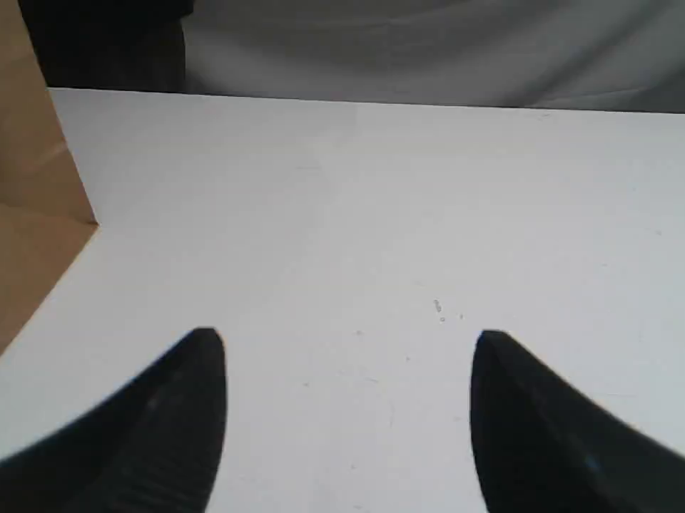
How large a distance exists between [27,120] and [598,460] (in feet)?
1.200

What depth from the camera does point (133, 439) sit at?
0.079 meters

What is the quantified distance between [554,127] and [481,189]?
14.5cm

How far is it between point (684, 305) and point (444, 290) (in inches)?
5.33

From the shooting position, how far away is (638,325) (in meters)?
0.362

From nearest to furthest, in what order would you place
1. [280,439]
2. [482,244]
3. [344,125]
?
[280,439] < [482,244] < [344,125]

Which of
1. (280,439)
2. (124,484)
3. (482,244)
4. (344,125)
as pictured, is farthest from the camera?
(344,125)

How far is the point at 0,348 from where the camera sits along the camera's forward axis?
1.124ft

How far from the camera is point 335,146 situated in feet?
1.807

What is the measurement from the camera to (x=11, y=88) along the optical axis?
0.351 metres

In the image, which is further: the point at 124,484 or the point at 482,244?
the point at 482,244

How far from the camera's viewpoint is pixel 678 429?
0.302m

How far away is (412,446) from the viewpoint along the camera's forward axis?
0.969 feet

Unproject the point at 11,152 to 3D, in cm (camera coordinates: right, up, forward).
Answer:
(-17.9, 5.6, 35.3)

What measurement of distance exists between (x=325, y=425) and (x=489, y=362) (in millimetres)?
208

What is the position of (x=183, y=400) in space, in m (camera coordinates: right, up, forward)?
(-0.022, -0.020, 0.094)

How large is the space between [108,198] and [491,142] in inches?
12.46

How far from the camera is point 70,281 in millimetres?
396

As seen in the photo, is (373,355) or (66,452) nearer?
(66,452)

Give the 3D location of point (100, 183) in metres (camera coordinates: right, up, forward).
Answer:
(-0.185, 0.056, 0.499)

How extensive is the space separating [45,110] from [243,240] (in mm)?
141

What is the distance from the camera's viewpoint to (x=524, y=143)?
556 millimetres
